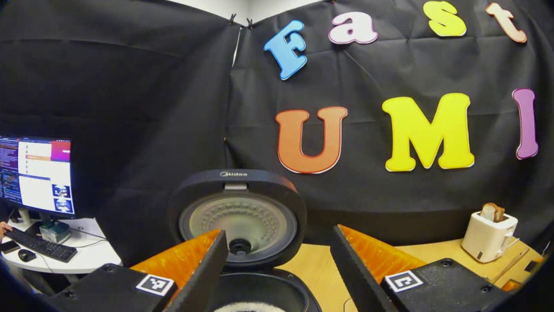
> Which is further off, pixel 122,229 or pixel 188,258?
pixel 122,229
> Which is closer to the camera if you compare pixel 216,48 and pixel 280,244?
pixel 280,244
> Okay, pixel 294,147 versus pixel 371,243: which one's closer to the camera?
pixel 371,243
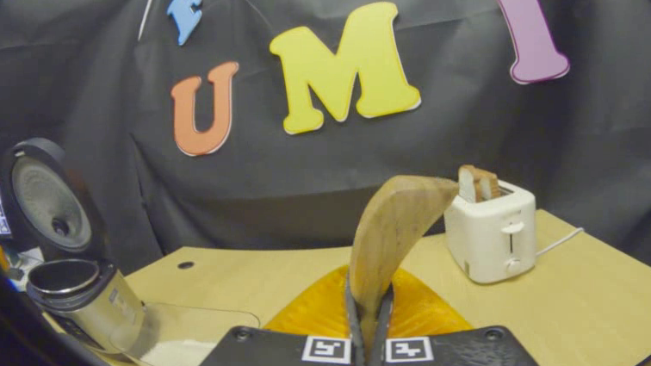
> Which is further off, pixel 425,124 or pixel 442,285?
pixel 425,124
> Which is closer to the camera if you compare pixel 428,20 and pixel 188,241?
pixel 428,20
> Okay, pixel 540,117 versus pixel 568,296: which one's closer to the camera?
pixel 568,296
